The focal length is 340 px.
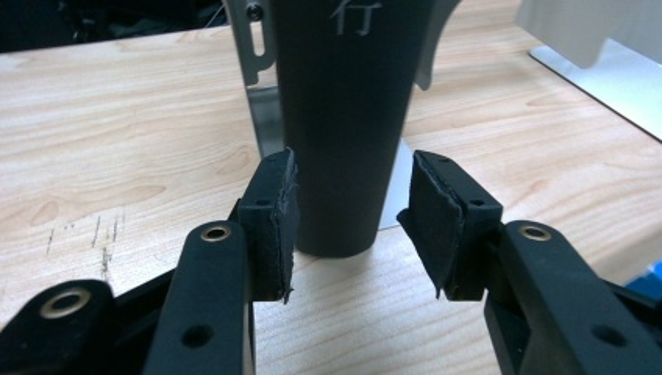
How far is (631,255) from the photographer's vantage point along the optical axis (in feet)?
0.51

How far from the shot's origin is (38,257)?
0.15 metres

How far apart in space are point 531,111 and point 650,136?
0.07 metres

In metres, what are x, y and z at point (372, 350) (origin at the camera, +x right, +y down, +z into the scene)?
(0.016, 0.062, 0.128)

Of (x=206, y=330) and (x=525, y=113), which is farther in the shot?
(x=525, y=113)

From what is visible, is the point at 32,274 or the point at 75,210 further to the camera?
the point at 75,210

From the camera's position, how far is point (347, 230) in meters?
0.14

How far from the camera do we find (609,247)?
6.25 inches

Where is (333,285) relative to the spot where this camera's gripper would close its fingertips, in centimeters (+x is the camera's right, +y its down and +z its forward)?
(-0.9, 3.6, 3.3)

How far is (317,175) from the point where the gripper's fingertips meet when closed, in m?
0.02

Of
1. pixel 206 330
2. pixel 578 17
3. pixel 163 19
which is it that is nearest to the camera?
pixel 206 330

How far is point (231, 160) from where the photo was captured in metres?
0.20

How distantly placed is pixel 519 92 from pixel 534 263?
0.721 feet

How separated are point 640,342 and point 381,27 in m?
0.07

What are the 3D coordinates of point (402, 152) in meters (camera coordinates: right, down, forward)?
(0.043, -0.020, 0.199)

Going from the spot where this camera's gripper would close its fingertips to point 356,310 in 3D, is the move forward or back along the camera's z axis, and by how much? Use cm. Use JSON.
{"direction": "forward", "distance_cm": 2.6}

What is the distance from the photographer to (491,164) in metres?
0.19

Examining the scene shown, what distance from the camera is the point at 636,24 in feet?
0.90

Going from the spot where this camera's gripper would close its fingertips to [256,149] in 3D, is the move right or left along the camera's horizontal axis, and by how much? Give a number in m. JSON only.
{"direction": "left", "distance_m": 0.054}

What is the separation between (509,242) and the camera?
7.0 centimetres

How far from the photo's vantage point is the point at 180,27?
1.48 metres

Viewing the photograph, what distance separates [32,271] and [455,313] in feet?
0.60

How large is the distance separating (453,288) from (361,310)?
6.2 cm

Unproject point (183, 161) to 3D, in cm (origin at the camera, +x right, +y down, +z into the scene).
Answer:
(-8.4, -1.4, 19.4)

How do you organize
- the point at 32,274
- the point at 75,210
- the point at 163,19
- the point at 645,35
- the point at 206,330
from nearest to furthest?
the point at 206,330 < the point at 32,274 < the point at 75,210 < the point at 645,35 < the point at 163,19

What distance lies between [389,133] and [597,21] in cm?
19.8

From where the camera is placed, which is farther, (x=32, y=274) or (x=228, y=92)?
(x=228, y=92)
